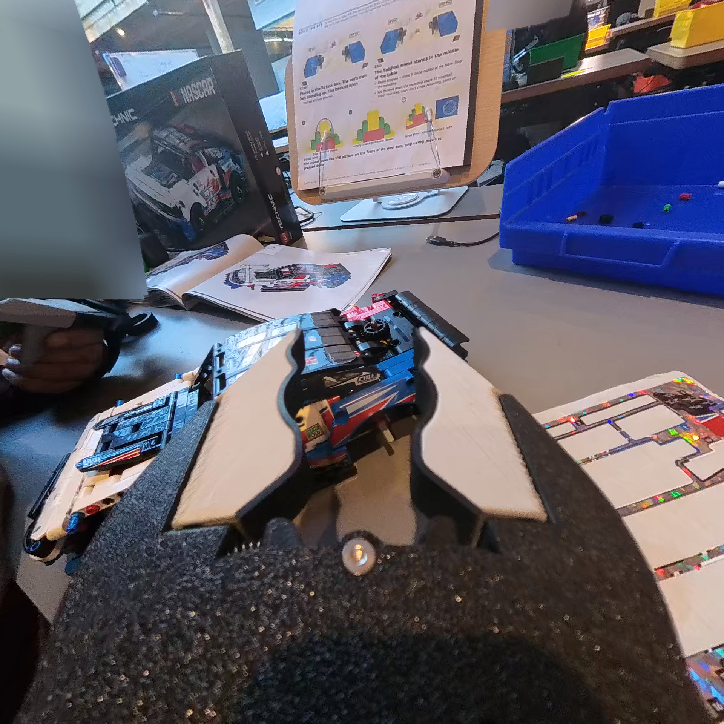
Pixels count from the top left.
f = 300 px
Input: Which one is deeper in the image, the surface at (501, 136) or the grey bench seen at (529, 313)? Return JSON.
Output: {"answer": "surface at (501, 136)"}
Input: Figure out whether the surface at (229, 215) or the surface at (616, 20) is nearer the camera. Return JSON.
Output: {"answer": "surface at (229, 215)"}
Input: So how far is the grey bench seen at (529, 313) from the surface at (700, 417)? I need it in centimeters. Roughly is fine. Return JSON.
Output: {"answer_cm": 14}
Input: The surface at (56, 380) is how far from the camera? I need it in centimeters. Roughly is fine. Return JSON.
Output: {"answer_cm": 31}
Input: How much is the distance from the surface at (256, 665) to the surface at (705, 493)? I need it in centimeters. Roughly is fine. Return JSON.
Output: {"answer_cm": 22}
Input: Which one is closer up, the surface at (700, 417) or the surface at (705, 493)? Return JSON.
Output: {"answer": "surface at (705, 493)"}
